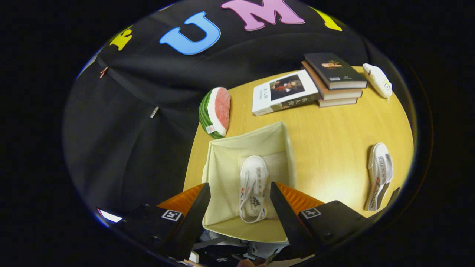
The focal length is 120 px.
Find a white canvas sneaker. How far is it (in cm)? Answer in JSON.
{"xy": [254, 171], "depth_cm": 36.5}
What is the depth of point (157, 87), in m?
0.614
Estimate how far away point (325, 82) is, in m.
0.288
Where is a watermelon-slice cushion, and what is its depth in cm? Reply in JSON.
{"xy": [215, 104], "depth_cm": 50.4}
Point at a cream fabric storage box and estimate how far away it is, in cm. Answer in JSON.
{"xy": [264, 143], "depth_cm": 31.2}
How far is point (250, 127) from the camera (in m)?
0.495
